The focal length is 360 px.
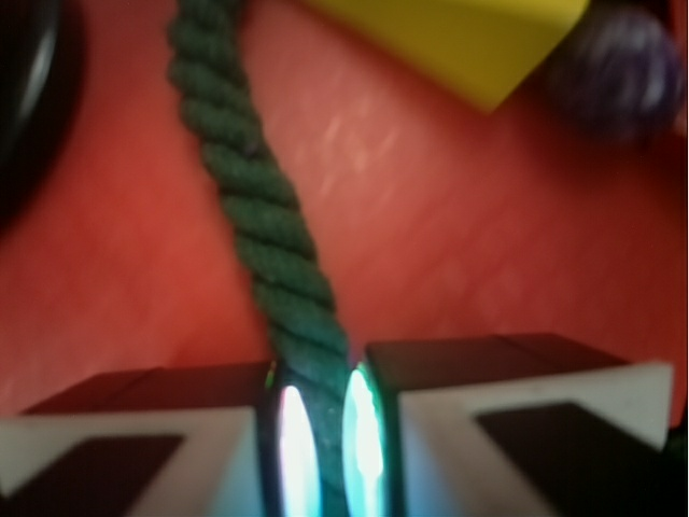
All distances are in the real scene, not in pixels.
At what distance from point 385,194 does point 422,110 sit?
0.021m

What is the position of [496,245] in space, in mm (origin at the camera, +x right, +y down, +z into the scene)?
(37, -4, 77)

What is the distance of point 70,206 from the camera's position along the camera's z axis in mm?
72

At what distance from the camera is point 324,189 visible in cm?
7.5

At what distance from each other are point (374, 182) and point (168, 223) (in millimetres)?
44

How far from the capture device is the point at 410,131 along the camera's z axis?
77 mm

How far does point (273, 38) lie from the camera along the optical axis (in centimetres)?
7.6

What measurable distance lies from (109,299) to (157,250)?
0.047 ft

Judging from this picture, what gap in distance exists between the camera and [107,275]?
0.072 metres

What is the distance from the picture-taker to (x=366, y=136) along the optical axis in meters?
0.076

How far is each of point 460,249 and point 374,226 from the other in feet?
0.063

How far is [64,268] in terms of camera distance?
7.1cm

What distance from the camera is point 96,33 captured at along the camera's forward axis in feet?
0.242

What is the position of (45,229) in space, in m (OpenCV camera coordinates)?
(-0.060, -0.007, 0.071)

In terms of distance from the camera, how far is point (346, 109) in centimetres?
7.6

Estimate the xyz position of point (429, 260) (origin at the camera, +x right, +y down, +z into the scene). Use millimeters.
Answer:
(22, -1, 75)

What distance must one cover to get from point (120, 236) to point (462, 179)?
7.4 centimetres
